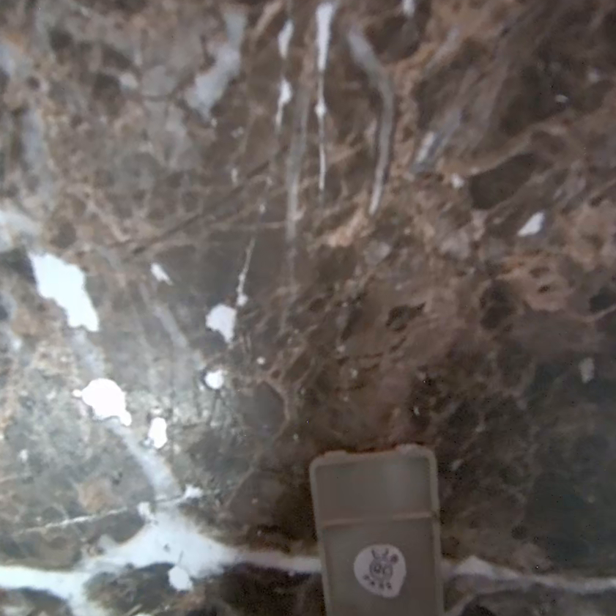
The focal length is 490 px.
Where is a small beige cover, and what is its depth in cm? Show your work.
Location: (378, 543)
Endpoints: (323, 601), (443, 590)
Size in pixels = √((443 - 323)² + (601 - 590)²) = 121 px
Actual size ≈ 2.5 cm
Depth = focal length × actual size / size in pixels = 490 × 2.5 / 121 = 10.1 cm
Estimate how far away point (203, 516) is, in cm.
10.0
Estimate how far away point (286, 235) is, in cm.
8.5
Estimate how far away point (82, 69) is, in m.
0.08
